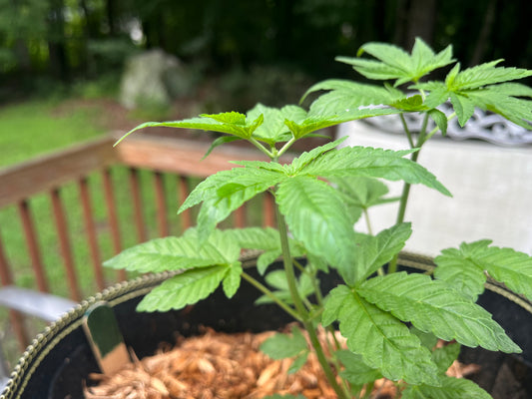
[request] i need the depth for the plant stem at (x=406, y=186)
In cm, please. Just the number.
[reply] 44.0
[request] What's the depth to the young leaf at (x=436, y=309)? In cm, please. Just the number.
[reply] 38.8
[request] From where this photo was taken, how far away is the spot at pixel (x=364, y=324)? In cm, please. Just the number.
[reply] 39.2
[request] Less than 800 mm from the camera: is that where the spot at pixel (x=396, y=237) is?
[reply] Yes
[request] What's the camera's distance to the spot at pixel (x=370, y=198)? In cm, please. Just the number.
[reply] 48.0
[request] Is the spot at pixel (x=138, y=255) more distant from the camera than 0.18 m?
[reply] Yes
